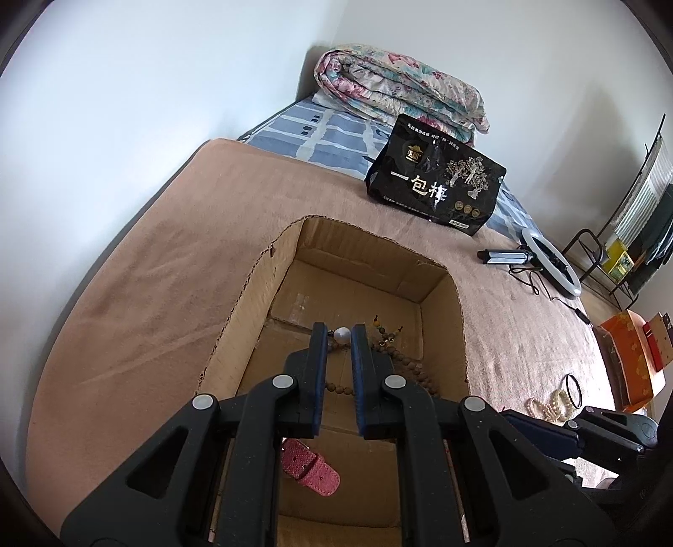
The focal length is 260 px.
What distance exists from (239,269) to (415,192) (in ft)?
0.984

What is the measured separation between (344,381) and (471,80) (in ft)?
5.339

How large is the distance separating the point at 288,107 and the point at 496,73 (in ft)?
4.072

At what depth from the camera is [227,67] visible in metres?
0.326

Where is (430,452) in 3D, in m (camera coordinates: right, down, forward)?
(0.023, 0.046, 0.049)

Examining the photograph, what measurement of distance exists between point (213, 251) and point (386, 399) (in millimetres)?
244

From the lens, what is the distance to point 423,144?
370 millimetres

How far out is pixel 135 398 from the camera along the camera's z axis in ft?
0.441

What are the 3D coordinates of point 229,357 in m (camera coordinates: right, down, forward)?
(-0.071, 0.061, 0.154)

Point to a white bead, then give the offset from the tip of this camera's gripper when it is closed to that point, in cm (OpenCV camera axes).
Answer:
(342, 335), offset (0.5, 2.8, 9.8)

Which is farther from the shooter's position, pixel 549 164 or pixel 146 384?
pixel 549 164

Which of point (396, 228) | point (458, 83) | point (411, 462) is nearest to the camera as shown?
point (411, 462)

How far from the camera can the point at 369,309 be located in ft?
0.868

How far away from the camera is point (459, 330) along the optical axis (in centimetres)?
20.5

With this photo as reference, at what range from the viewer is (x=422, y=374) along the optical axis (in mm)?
221

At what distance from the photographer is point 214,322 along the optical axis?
206 mm

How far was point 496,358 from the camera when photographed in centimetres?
27.1

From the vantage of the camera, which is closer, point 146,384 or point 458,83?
point 146,384
